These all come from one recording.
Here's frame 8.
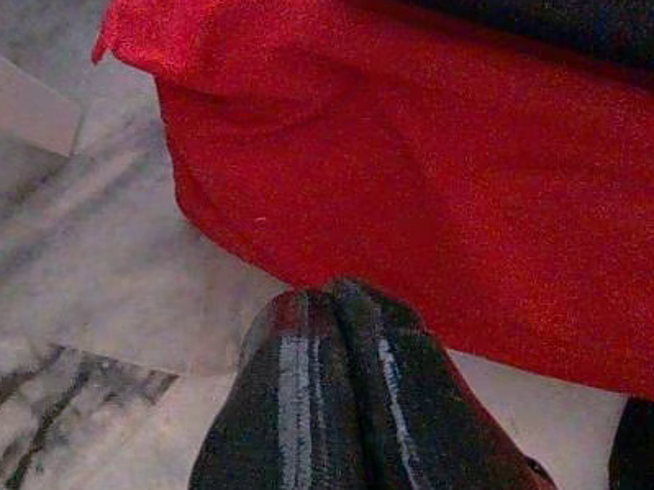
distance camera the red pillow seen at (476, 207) 357 millimeters
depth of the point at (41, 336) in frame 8 636 millimeters
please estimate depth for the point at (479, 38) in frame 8 342 millimeters
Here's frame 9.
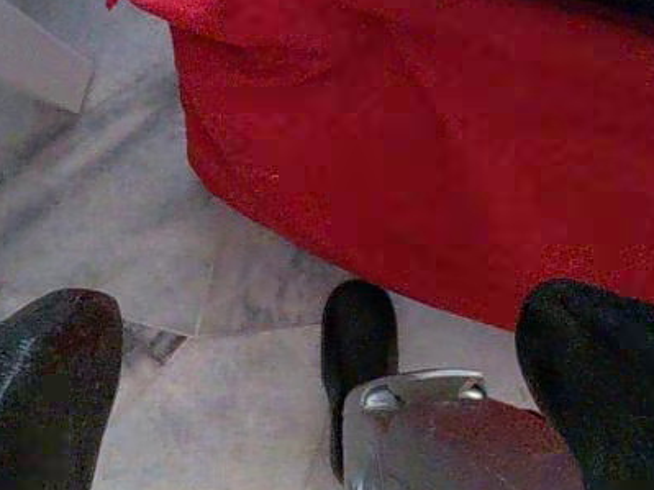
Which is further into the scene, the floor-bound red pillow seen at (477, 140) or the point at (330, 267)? The point at (330, 267)
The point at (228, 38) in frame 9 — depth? 320 millimeters
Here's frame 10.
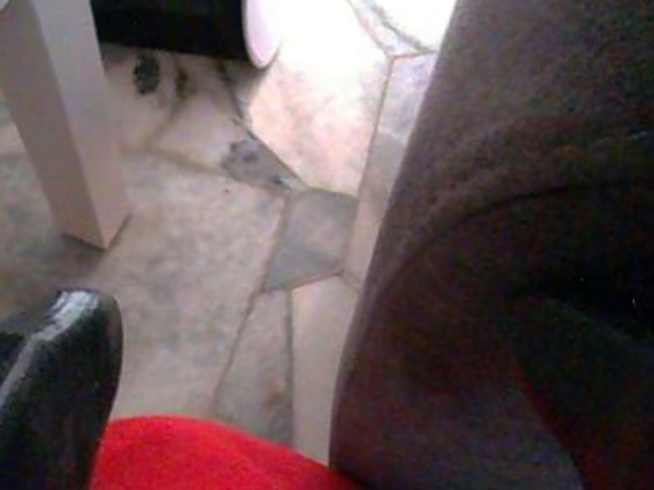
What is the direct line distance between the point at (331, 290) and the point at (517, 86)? 565 millimeters
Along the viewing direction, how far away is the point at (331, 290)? 662 millimeters
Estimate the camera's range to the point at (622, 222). 88 millimeters
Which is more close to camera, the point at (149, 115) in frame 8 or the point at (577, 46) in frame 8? The point at (577, 46) in frame 8
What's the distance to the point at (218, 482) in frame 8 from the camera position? 60 millimeters
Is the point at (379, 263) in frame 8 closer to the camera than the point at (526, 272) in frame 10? Nope
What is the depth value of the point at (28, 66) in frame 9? 508 millimeters
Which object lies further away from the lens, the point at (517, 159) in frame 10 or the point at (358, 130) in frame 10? The point at (358, 130) in frame 10
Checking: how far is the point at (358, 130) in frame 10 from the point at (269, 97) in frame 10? 107 millimeters
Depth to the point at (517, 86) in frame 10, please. 102 millimeters
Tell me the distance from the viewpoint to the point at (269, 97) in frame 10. 755 millimeters
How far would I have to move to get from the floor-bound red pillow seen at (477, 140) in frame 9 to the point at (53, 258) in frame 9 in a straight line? 458 millimeters
